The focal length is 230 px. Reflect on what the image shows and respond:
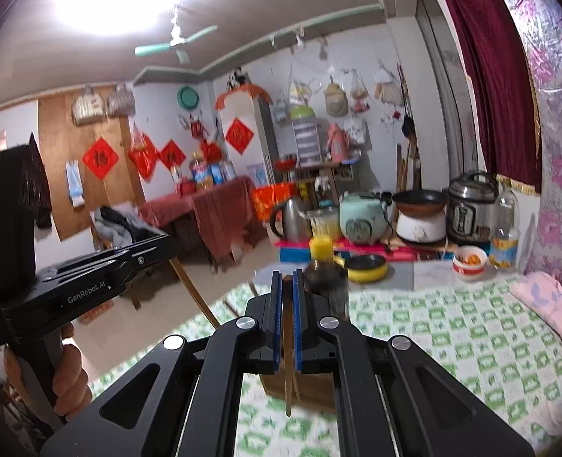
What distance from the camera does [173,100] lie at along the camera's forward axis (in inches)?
96.05

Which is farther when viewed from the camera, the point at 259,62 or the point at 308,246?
the point at 259,62

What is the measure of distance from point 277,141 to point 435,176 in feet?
6.04

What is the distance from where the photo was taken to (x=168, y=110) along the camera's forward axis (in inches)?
94.88

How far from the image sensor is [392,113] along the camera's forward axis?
6.371 ft

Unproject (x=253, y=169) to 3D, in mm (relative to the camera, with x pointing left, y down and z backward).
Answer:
(319, -678, -2581)

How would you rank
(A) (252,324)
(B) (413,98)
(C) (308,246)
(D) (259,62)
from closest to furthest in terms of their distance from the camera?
(A) (252,324), (C) (308,246), (B) (413,98), (D) (259,62)

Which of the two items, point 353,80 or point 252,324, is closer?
point 252,324

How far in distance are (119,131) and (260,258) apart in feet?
6.76

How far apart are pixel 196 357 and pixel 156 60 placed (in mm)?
2741

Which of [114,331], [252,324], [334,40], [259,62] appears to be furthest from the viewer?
[259,62]

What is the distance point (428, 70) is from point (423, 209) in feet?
5.76

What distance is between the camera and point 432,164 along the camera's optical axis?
179.5 cm

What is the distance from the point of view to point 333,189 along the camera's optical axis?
6.925 ft

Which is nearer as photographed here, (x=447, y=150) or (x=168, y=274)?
(x=447, y=150)

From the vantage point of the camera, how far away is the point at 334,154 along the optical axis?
6.807 ft

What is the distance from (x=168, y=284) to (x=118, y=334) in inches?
29.91

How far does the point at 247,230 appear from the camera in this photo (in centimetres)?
240.1

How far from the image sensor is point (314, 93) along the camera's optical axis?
2.24 meters

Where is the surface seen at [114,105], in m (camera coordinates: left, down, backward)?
(1.766, -1.259, -1.693)

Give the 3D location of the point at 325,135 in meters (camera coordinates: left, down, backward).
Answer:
(-0.471, -0.994, -2.310)

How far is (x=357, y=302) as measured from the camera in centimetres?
58.2

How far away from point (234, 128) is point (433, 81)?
222.6 centimetres
